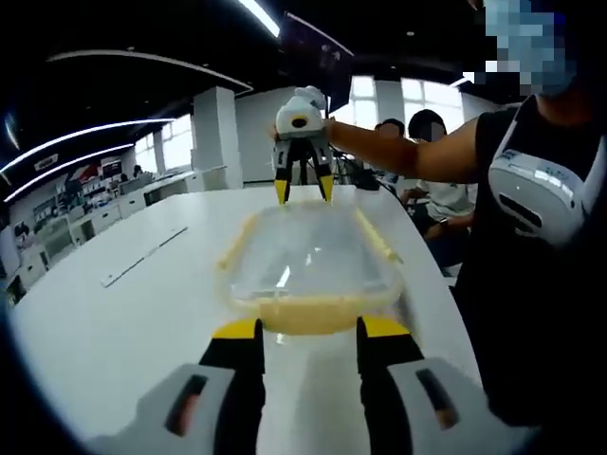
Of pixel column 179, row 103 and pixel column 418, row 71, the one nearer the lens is pixel column 418, row 71.
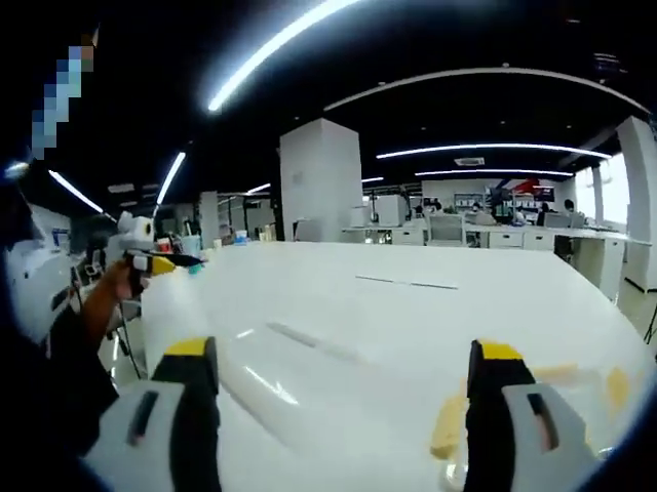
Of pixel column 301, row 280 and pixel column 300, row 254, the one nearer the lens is pixel column 301, row 280.
